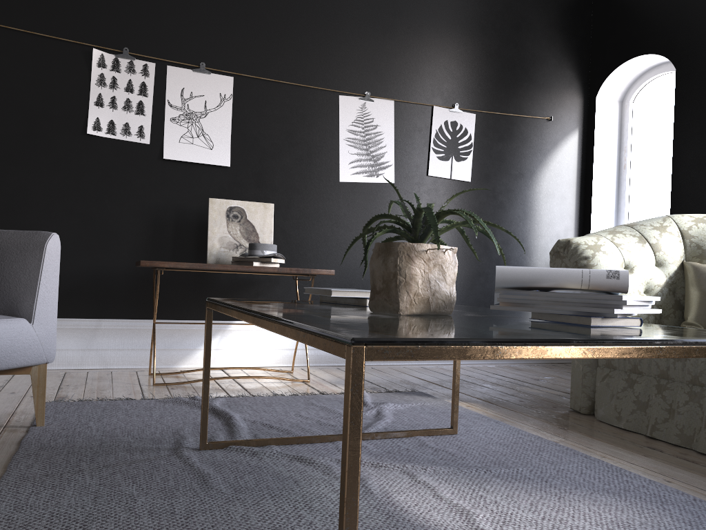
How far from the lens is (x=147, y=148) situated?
415cm

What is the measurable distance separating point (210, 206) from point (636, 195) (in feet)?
12.3

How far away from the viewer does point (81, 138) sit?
4.00 m

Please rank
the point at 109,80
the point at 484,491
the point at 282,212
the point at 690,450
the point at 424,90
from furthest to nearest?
1. the point at 424,90
2. the point at 282,212
3. the point at 109,80
4. the point at 690,450
5. the point at 484,491

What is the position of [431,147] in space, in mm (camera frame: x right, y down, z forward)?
(639, -1051, 4951)

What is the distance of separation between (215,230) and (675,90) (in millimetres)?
3642

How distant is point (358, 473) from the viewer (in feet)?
3.03

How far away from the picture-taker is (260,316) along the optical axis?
1.47 meters

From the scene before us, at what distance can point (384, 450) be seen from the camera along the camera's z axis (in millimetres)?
2348

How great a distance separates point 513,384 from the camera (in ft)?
13.6

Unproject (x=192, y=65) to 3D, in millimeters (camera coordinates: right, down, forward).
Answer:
(-1117, -1465, 4242)

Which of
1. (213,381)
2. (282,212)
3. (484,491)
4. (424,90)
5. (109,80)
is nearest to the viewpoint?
(484,491)

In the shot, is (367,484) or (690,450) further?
(690,450)

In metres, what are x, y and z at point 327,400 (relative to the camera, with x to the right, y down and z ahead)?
(-0.13, 0.66, 3.26)

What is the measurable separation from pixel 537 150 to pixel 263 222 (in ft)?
8.68

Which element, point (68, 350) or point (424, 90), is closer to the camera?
point (68, 350)

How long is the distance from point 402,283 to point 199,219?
2968mm

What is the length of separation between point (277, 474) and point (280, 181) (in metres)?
2.85

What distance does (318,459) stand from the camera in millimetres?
2145

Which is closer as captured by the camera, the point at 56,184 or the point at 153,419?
the point at 153,419

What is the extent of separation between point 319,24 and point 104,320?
8.70ft

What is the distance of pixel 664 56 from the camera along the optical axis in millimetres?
4820

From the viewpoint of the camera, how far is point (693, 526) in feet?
5.62
